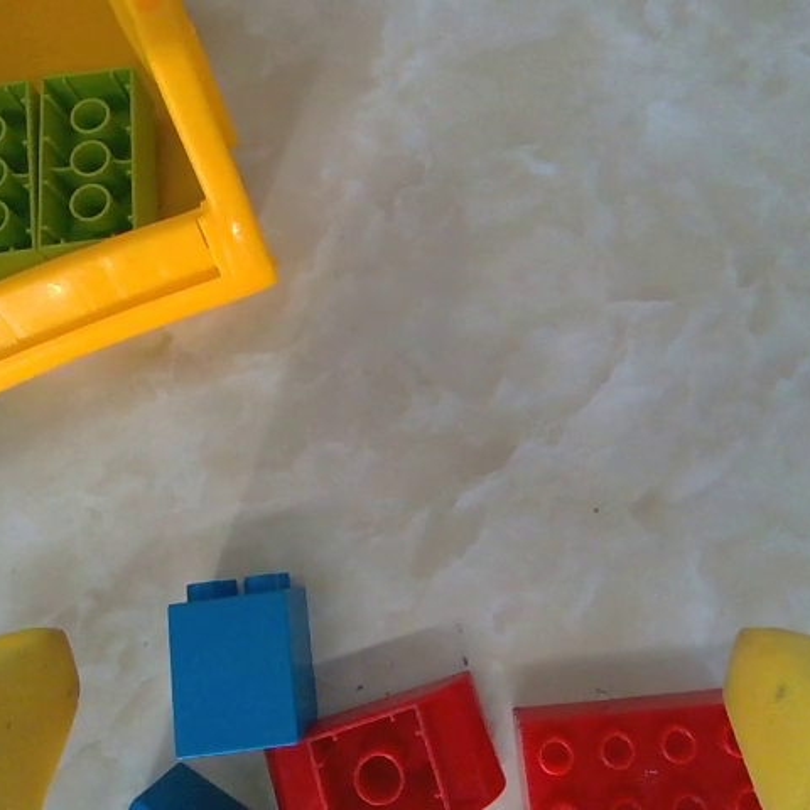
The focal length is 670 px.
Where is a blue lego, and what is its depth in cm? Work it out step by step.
Position in the image: (242, 679)
Edges: (231, 580), (248, 750)
Apparent size = sqrt((248 - 231)^2 + (750 - 580)^2) = 171 px
Actual size: about 4.7 cm
Distance from the camera = focal length * actual size / apparent size = 670 * 4.7 / 171 = 18.4 cm
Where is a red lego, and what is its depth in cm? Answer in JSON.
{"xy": [415, 750], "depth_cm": 17.6}
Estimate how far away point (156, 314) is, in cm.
19.5
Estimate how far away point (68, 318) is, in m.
0.190
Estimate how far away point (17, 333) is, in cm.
18.8
